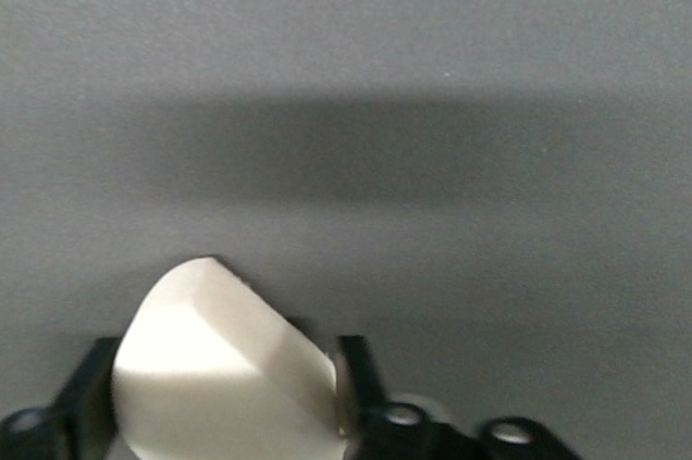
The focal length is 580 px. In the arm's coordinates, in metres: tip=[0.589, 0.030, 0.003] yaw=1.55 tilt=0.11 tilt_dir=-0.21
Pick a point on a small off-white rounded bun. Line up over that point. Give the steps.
Small off-white rounded bun: pixel (221, 409)
Spot straight below the gripper: (232, 389)
Offset right in the picture: about 0.000 m
Offset up in the picture: about 0.011 m (measured in the arm's xy plane; from this camera angle, the point appears below the landing spot)
Picture right, in the arm's axes = (cos(yaw), sin(yaw)) = (cos(1.55), sin(1.55)) = (0.021, 1.000)
Picture up, in the arm's axes = (-sin(yaw), cos(yaw)) = (-1.000, 0.021)
Move = offset right * picture right + offset up * picture up = 0.000 * (0.021, 1.000) + 0.011 * (-1.000, 0.021) = (-0.011, 0.000) m
Goal = tip + move = (0.589, 0.030) + (-0.011, 0.000) = (0.578, 0.030) m
Distance to move = sqrt((-0.011)^2 + 0.000^2) = 0.011 m
Lined up already (within 0.02 m)? 0.011 < 0.02, so yes
